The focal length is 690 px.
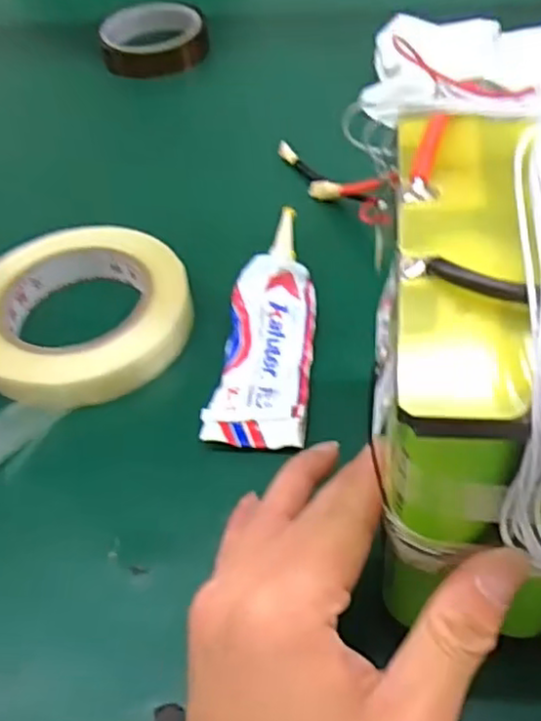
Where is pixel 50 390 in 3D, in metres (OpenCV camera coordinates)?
(-0.110, 0.016, 0.353)

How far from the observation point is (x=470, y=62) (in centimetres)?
51.4

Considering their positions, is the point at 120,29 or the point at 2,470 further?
the point at 120,29

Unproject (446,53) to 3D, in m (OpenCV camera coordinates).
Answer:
(0.127, -0.218, 0.520)

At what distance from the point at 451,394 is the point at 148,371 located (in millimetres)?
233

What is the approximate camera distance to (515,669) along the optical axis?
0.343 m

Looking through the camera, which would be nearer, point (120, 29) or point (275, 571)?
point (275, 571)

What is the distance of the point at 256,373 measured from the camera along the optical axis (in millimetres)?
357

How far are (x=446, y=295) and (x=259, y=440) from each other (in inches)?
6.50

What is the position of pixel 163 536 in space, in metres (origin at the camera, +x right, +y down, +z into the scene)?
(-0.048, 0.079, 0.306)

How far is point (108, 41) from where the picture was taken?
598 millimetres

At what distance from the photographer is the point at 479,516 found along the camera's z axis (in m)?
0.195

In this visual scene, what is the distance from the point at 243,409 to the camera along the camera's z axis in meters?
0.343

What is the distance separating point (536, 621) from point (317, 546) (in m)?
0.111

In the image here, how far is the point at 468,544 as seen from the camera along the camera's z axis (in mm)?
207

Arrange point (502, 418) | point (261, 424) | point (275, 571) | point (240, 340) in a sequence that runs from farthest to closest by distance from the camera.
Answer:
point (240, 340), point (261, 424), point (275, 571), point (502, 418)

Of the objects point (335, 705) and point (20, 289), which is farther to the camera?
point (20, 289)

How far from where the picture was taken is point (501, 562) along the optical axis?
0.652 feet

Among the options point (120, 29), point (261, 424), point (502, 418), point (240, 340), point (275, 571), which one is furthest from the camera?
point (120, 29)

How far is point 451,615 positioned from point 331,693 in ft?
0.139

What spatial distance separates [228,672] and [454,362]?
0.357ft

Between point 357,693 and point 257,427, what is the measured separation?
6.55 inches

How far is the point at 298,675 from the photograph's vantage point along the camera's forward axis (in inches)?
7.10
